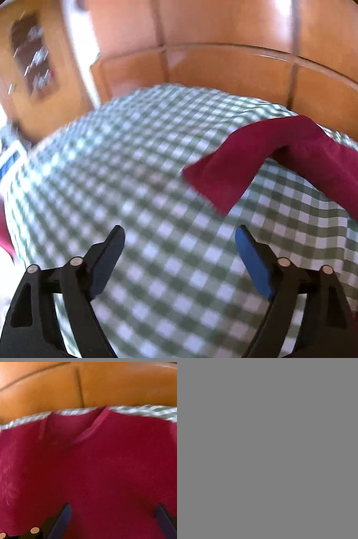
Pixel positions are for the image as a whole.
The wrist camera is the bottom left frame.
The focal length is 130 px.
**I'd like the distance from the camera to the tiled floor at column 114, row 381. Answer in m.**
0.326 metres

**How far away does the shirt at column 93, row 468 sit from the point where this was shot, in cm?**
16.4 centimetres

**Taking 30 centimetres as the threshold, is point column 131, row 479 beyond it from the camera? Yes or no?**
No

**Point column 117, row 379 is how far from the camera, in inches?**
12.6 inches

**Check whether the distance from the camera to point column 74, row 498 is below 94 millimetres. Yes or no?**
No

